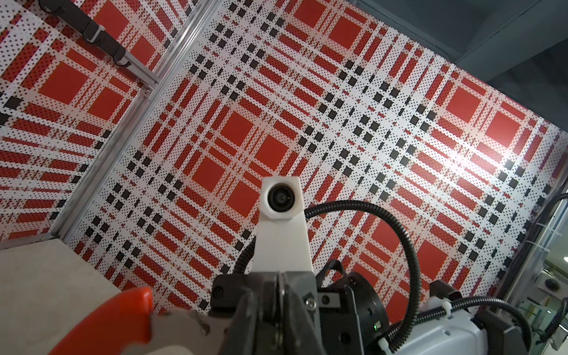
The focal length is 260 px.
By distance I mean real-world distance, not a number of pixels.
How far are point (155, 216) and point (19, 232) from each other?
0.29 m

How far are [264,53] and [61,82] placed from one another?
471mm

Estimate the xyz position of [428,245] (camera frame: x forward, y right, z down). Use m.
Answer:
(0.679, 0.363, 0.158)

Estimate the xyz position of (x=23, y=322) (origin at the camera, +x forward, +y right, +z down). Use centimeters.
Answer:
(41.5, -43.4, 22.5)

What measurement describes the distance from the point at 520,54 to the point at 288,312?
9.680 ft

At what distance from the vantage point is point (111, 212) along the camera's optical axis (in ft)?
2.27

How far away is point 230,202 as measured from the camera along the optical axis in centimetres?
68.8

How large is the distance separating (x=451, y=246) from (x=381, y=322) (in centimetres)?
55.0

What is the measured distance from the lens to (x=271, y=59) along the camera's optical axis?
0.70 m

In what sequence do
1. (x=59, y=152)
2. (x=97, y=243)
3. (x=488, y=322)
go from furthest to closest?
1. (x=97, y=243)
2. (x=59, y=152)
3. (x=488, y=322)

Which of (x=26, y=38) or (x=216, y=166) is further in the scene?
(x=216, y=166)

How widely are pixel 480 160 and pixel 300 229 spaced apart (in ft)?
2.26

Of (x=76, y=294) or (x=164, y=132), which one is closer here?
(x=76, y=294)

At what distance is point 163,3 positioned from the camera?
22.47 inches

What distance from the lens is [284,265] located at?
0.20m

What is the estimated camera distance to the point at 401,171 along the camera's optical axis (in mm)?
686

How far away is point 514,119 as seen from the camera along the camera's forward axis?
68.8 centimetres

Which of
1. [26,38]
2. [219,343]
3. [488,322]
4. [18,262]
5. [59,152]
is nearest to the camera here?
[219,343]

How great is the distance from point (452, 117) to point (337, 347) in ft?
2.32

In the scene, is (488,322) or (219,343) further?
(488,322)

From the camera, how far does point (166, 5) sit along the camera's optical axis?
0.58m

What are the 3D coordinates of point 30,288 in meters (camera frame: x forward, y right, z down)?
(0.472, -0.483, 0.197)

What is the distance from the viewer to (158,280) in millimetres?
683
